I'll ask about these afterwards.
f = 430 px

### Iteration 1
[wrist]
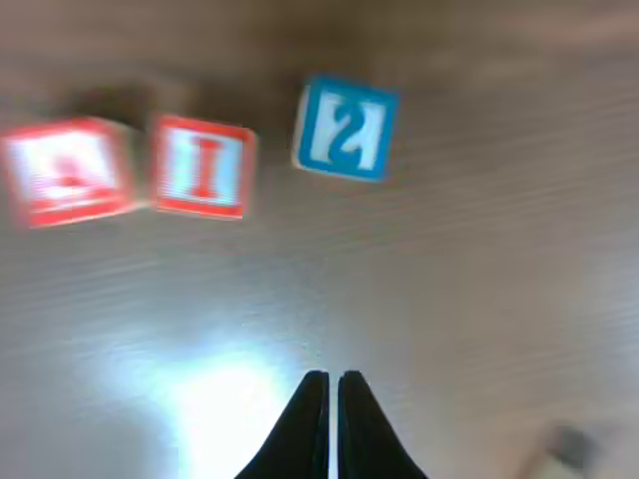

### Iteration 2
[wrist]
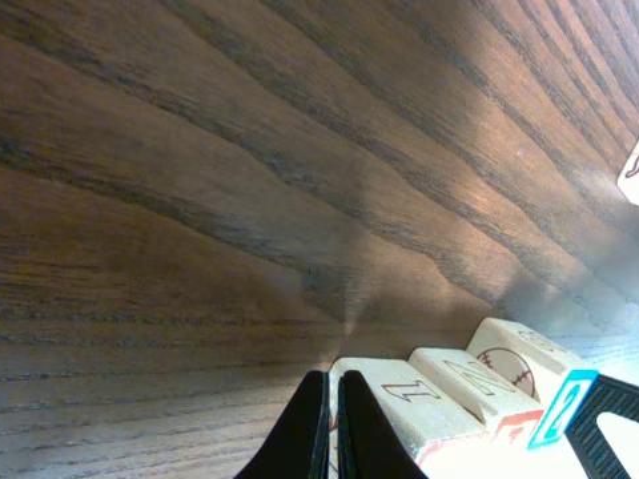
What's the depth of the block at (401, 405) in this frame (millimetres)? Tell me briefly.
Depth: 97 mm.

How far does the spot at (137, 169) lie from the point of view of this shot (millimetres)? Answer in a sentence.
I'd estimate 64 mm.

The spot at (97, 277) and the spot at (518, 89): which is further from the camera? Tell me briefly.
The spot at (518, 89).

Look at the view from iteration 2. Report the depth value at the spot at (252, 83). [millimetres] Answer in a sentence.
Its depth is about 69 mm.

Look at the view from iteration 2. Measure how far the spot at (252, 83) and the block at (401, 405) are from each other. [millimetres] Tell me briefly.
Around 74 mm.

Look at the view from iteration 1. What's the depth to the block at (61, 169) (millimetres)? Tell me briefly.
134 mm or so.

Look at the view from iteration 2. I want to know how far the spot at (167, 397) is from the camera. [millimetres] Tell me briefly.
83 mm, roughly.

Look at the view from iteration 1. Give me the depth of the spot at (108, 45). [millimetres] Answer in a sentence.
I'd say 156 mm.

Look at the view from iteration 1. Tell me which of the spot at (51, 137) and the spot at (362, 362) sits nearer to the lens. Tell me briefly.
the spot at (51, 137)

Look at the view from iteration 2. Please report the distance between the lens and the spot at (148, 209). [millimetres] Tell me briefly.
Maybe 67 mm.

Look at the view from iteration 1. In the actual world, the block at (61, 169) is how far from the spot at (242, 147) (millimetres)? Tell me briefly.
About 55 mm apart.

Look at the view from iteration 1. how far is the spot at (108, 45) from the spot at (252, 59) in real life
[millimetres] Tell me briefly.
Somewhere around 51 mm.

